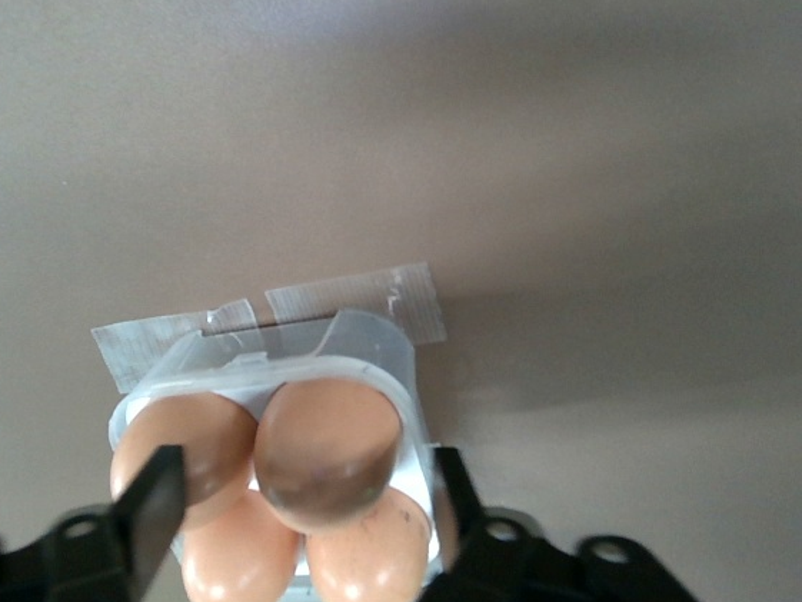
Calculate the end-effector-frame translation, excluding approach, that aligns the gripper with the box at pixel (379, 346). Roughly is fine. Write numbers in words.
Right two centimetres, then up three centimetres.
